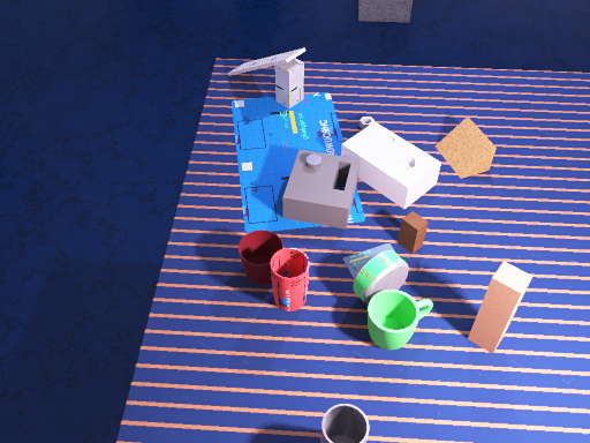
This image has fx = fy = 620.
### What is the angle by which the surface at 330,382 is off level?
0°

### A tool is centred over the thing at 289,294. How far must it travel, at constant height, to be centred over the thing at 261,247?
6.9 centimeters

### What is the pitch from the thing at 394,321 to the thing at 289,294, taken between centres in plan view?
15.8 centimeters

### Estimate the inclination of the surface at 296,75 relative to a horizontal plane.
89°

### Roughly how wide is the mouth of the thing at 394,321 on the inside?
6.3 centimeters

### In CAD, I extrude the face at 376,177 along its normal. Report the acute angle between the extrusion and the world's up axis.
90°

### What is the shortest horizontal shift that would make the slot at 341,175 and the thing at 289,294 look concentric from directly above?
23.2 centimeters

